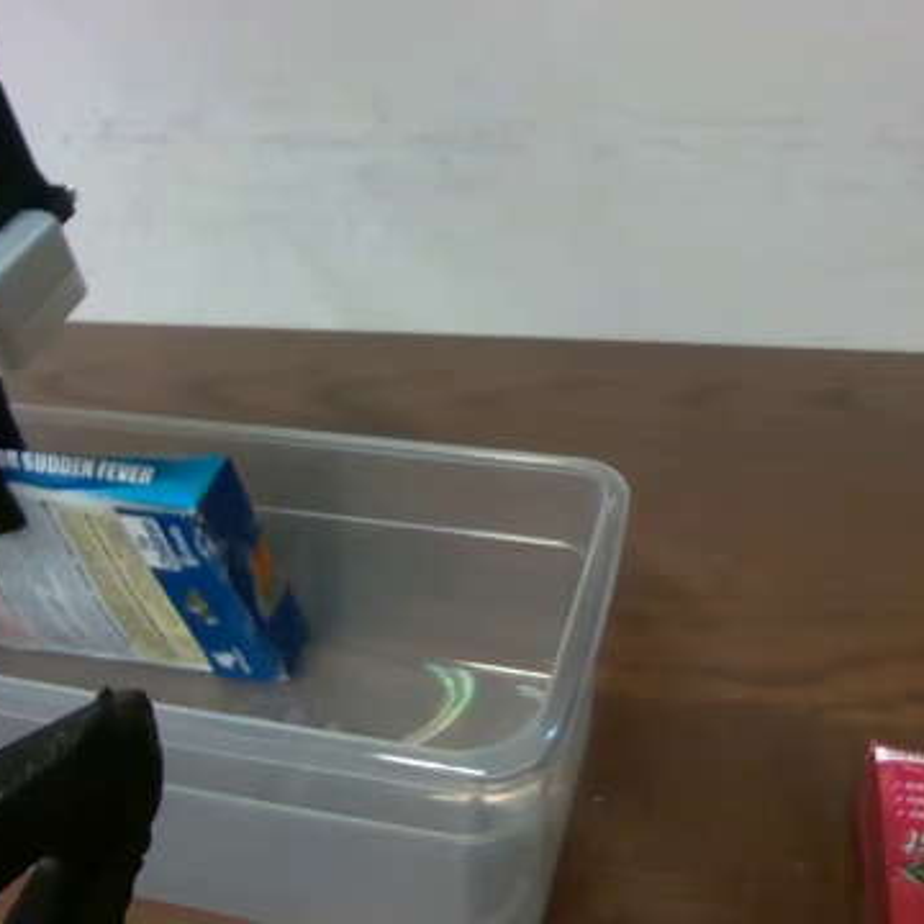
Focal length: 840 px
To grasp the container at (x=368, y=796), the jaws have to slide left.
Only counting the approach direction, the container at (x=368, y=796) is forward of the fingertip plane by 2.7 inches.
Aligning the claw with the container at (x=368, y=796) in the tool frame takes 1.8 inches left and 3.0 inches down.
